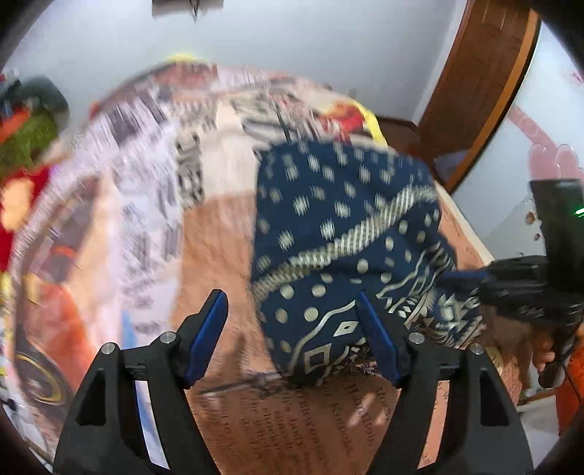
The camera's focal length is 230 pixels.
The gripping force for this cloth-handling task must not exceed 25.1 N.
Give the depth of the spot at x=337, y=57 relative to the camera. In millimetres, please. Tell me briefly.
Somewhere near 1213 millimeters.

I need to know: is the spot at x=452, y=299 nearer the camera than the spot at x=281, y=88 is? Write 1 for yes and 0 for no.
1

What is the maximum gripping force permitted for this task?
The maximum permitted gripping force is 25.1 N.

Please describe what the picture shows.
A crumpled navy garment with a light repeating pattern lies on a multicoloured patterned covering, with black gripper jaws in the foreground and a hand beside another black device at the right.

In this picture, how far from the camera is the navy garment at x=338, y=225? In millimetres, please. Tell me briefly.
159 millimeters.

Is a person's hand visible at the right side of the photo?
Yes, it is.

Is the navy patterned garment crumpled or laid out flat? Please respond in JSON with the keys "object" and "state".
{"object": "navy patterned garment", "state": "crumpled"}

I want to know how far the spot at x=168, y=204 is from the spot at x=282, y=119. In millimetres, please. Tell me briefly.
Roughly 224 millimeters.

